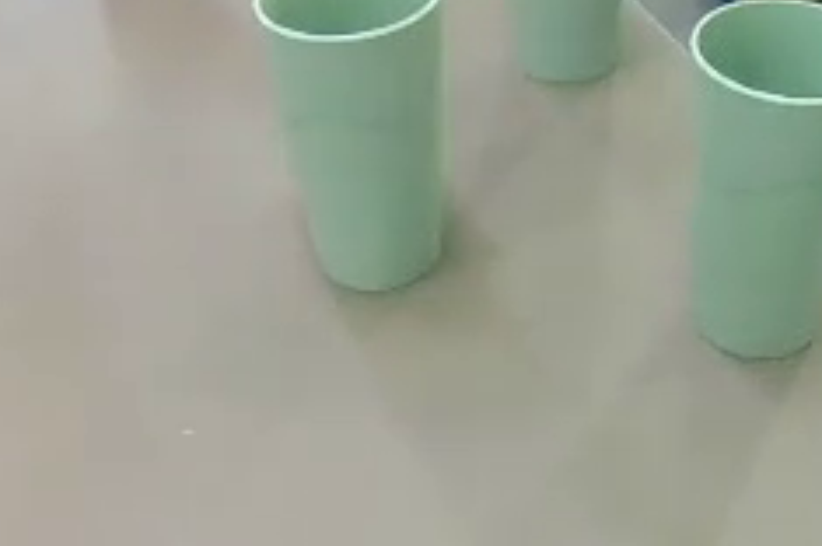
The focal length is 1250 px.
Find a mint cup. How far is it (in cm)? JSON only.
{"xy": [351, 176], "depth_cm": 59.3}
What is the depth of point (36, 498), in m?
0.556
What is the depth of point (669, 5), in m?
2.507
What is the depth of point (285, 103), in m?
0.570
